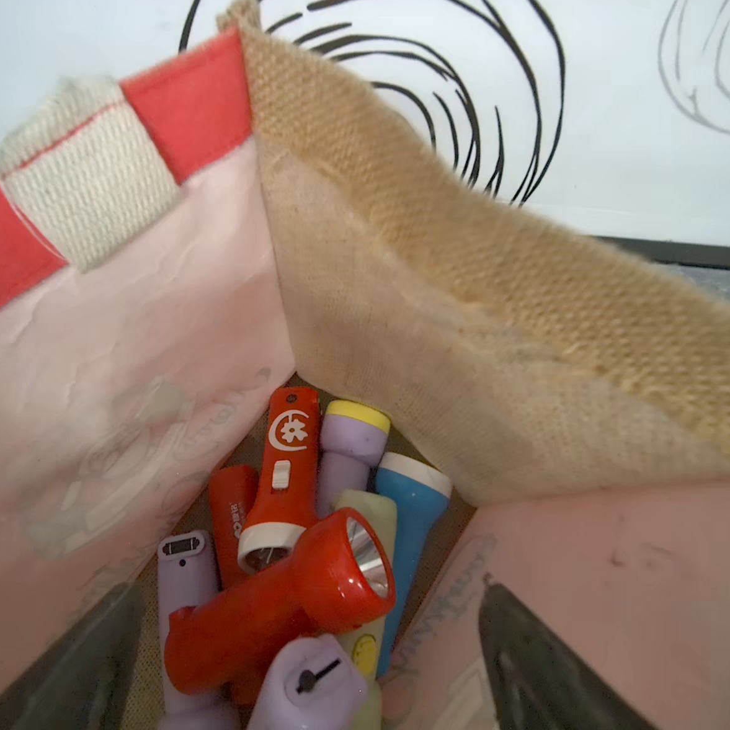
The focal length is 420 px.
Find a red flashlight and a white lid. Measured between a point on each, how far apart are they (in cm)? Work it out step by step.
Red flashlight: at (328, 588), depth ≈ 17.8 cm
White lid: at (394, 462), depth ≈ 26.1 cm
Gap in the image plane ≈ 5.5 cm
Depth gap = 26.1 - 17.8 = 8.3 cm
Straight-line distance = √(gap in the image plane² + depth gap²) = √(5.5² + 8.3²) = 10.0 cm
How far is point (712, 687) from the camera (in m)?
0.09
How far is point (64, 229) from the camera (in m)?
0.11
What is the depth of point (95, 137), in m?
0.11
